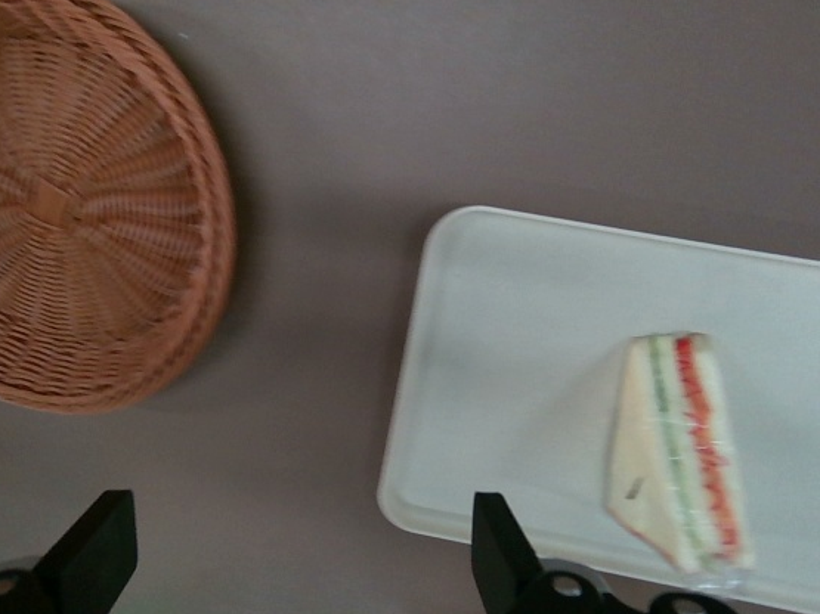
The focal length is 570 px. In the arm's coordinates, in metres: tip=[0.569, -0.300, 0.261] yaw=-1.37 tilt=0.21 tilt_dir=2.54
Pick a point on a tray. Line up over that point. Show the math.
Tray: pixel (529, 307)
Where the gripper would land: (386, 279)
Offset right in the image: about 0.099 m
Offset up in the image: about -0.018 m
Image right, in the arm's axes = (cos(yaw), sin(yaw)) = (cos(-1.37), sin(-1.37)) = (0.199, -0.980)
Image up, in the arm's axes = (-sin(yaw), cos(yaw)) = (0.980, 0.199)
Move = offset right * image right + offset up * image up = 0.099 * (0.199, -0.980) + (-0.018) * (0.980, 0.199) = (0.002, -0.101) m
New position = tip + move = (0.569, -0.300) + (0.002, -0.101) = (0.571, -0.401) m
Distance to move = sqrt(0.002^2 + (-0.101)^2) = 0.101 m
Lined up before the move (within 0.02 m)? 0.101 >= 0.02, so no
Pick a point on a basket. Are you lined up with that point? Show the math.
Basket: pixel (56, 229)
Where the gripper would land: (386, 279)
Offset right in the image: about -0.239 m
Offset up in the image: about 0.034 m
Image right, in the arm's axes = (cos(yaw), sin(yaw)) = (cos(-1.37), sin(-1.37)) = (0.199, -0.980)
Image up, in the arm's axes = (-sin(yaw), cos(yaw)) = (0.980, 0.199)
Move = offset right * image right + offset up * image up = -0.239 * (0.199, -0.980) + 0.034 * (0.980, 0.199) = (-0.014, 0.241) m
New position = tip + move = (0.569, -0.300) + (-0.014, 0.241) = (0.555, -0.059) m
Distance to move = sqrt((-0.014)^2 + 0.241^2) = 0.241 m
Lined up (within 0.02 m)? 0.241 >= 0.02, so no
